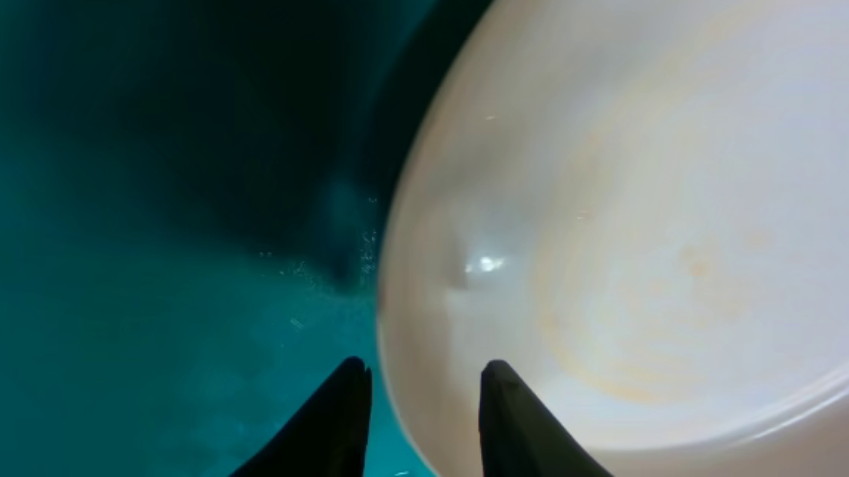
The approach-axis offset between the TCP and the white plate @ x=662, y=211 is 0.03 m.
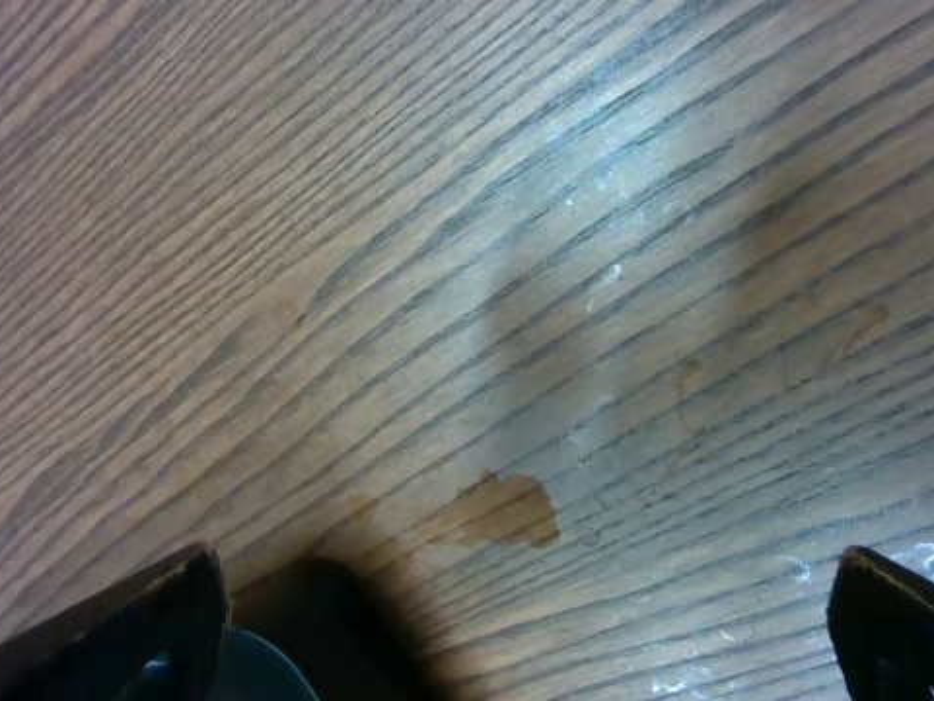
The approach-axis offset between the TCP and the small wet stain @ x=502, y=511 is 0.08 m.
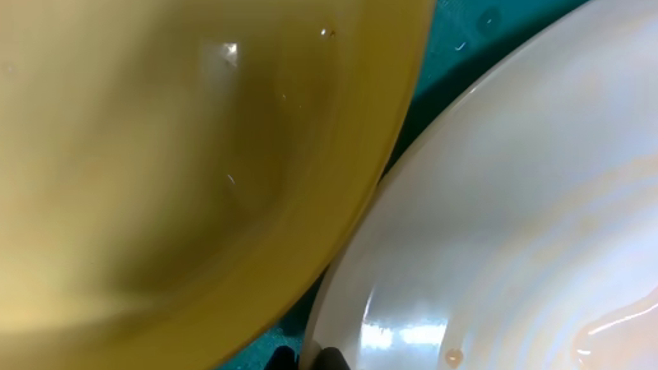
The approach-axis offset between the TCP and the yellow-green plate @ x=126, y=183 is 0.01 m.
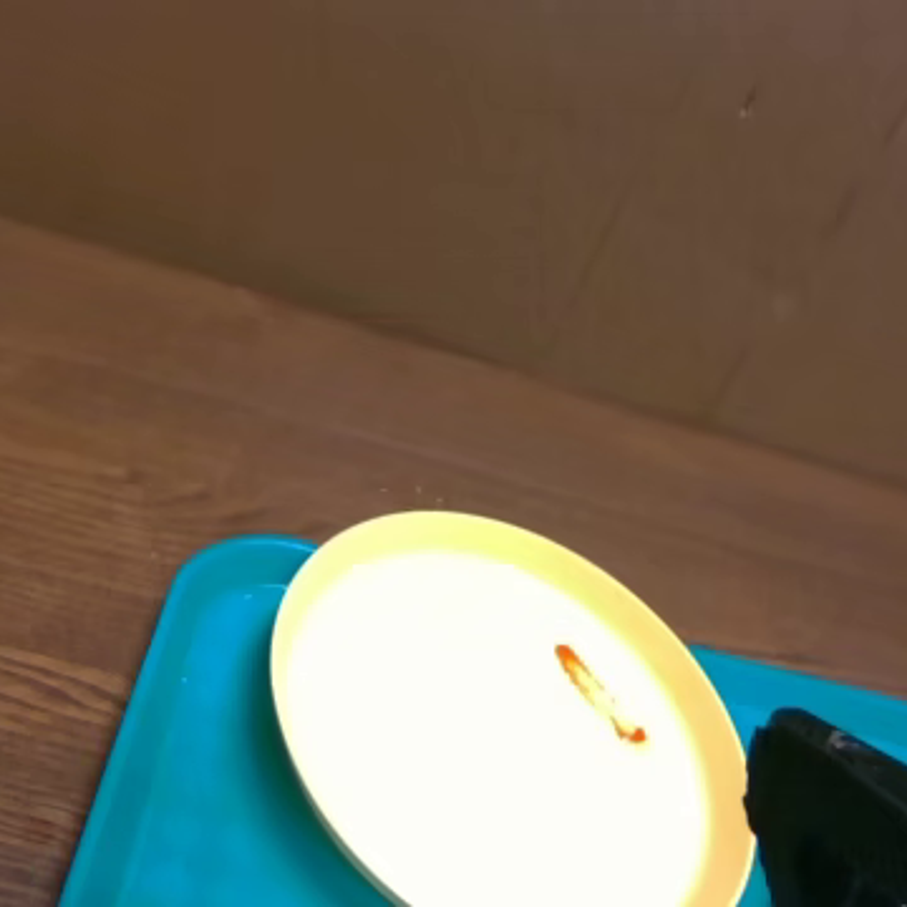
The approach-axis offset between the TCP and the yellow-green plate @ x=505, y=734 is 0.16 m.
